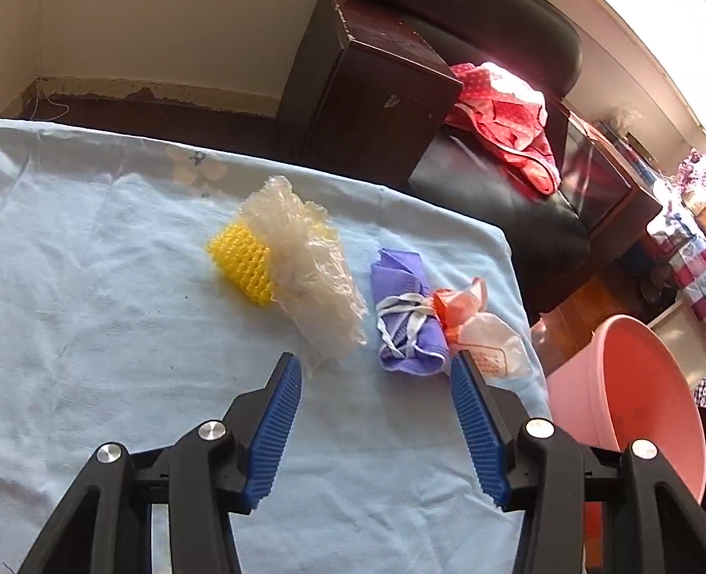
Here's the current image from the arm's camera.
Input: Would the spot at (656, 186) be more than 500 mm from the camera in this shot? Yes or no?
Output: yes
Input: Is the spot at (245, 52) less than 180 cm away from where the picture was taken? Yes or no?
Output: yes
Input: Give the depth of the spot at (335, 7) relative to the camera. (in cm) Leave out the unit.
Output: 52.8
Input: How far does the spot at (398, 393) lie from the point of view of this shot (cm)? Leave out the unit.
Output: 21.1
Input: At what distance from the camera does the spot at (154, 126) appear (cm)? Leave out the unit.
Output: 96.2
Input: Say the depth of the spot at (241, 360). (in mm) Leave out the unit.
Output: 189
